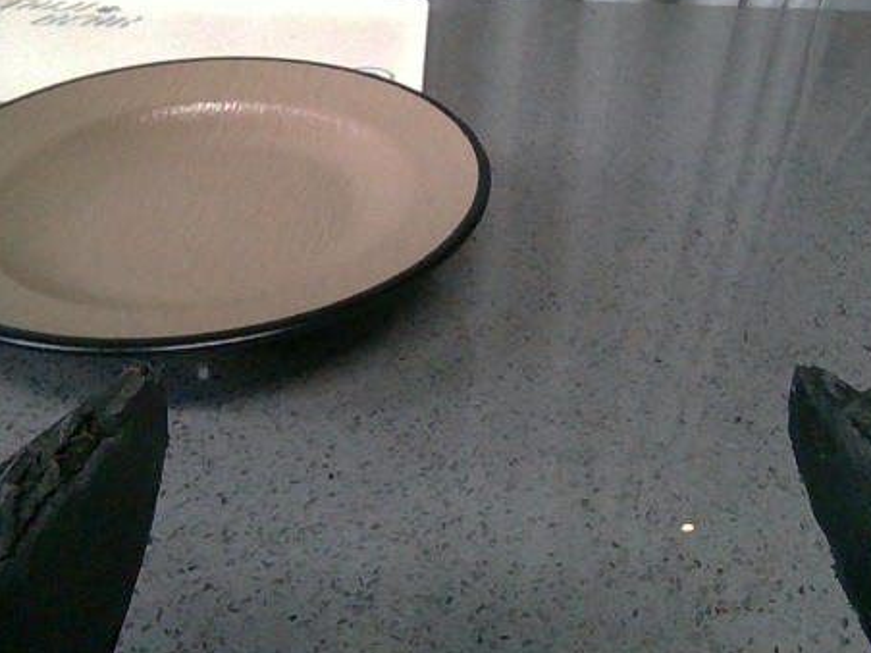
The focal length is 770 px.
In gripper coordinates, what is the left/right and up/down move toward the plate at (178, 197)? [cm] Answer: 10.7 cm to the left; 9.4 cm down.
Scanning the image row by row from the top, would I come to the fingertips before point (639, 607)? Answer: Yes.
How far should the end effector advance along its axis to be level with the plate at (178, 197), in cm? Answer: 22.2 cm.
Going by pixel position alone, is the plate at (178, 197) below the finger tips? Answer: No.
